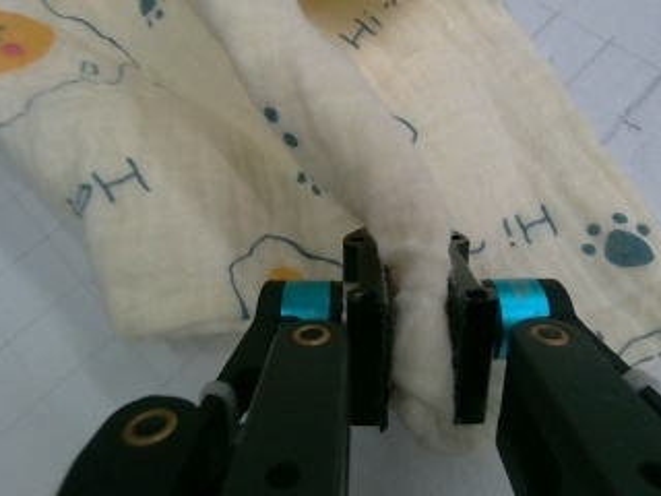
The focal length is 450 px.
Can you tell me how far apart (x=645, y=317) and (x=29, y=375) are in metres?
0.155

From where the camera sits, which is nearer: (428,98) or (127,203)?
(127,203)

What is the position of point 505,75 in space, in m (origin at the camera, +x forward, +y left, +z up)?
(0.136, -0.054, 0.053)

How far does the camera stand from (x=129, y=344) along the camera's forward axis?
111 mm

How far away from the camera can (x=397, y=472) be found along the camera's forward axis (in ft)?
0.323

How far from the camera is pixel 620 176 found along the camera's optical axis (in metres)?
0.121

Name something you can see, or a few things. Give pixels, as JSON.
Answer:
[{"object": "cloth", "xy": [403, 156]}]

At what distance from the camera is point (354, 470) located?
10.1 centimetres

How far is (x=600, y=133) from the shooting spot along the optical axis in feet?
0.417

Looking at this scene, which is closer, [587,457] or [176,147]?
[587,457]

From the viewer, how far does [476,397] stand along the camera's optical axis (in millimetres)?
78

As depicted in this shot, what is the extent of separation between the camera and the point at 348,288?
0.083 metres

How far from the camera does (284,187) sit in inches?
4.31

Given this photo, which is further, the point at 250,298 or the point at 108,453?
the point at 250,298

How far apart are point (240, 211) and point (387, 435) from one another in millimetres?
61

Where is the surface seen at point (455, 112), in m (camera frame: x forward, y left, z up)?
(0.121, -0.034, 0.037)

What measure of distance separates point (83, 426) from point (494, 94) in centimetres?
14.0

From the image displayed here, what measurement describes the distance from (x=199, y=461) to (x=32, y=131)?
0.097 m
